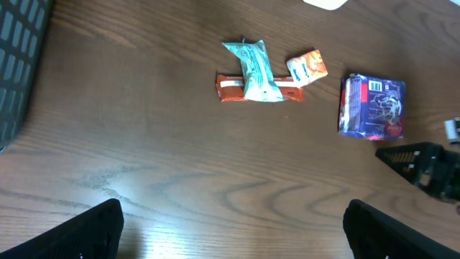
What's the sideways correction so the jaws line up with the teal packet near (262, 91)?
I'd say 2.0 inches to the right.

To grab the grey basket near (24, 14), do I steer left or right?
The grey basket near (24, 14)? left.

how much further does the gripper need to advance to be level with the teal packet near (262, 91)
11.7 inches in the pointing direction.

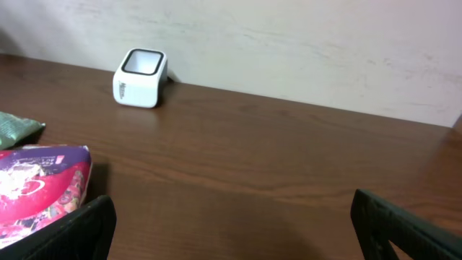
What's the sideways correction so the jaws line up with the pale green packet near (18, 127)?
I'd say 11.6 inches to the left.

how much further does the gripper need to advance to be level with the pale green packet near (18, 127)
8.7 inches in the pointing direction.

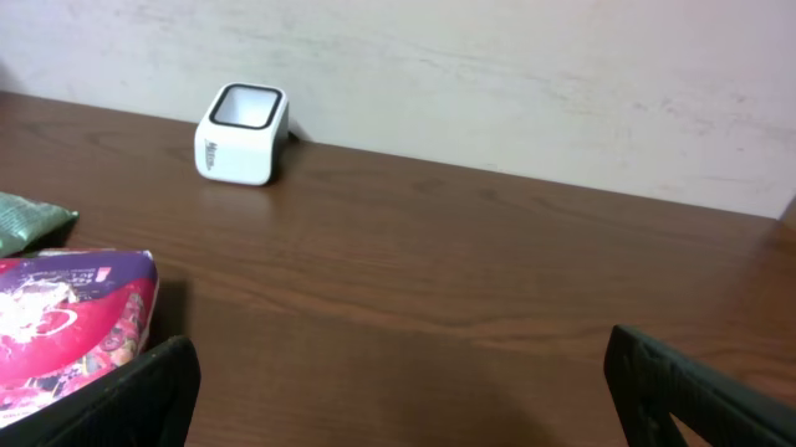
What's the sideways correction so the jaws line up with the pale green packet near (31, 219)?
I'd say 11.6 inches to the left.

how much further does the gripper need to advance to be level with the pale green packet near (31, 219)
8.7 inches in the pointing direction.

